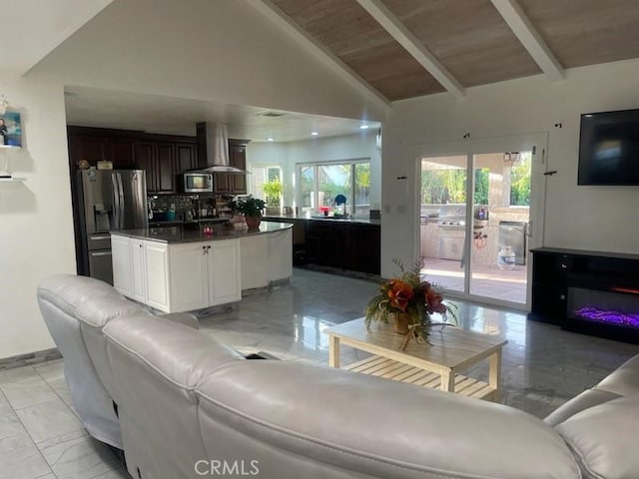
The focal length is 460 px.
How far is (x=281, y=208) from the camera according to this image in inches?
399

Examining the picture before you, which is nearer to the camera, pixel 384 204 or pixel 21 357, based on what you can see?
pixel 21 357

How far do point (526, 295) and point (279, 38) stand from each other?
423 cm

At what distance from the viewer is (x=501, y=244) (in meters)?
5.68

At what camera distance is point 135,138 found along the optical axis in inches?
292

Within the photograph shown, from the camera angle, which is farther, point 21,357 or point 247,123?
point 247,123

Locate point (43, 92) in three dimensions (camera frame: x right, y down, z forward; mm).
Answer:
(-2334, -1245, 3861)

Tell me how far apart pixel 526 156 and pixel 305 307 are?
3.19 m

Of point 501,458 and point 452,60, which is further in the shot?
point 452,60

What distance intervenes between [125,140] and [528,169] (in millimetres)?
5911

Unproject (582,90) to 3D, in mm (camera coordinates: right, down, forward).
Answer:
(2775, -1574, 4816)

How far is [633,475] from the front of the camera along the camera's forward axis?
0.81 meters

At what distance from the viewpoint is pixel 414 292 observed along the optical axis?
9.30 ft

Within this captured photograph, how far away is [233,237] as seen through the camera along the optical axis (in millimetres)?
5395

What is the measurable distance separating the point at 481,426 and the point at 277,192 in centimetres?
934

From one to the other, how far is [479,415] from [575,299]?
4460mm

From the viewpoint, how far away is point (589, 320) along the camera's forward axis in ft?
15.0

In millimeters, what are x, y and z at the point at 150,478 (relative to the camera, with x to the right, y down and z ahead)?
(-677, 957, 1827)

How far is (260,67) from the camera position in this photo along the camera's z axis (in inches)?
205

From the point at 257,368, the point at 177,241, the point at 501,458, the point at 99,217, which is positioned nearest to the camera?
the point at 501,458

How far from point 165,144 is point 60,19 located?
5665 mm

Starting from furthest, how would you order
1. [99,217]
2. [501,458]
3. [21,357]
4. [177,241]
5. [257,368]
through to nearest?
1. [99,217]
2. [177,241]
3. [21,357]
4. [257,368]
5. [501,458]

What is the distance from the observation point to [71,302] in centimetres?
213
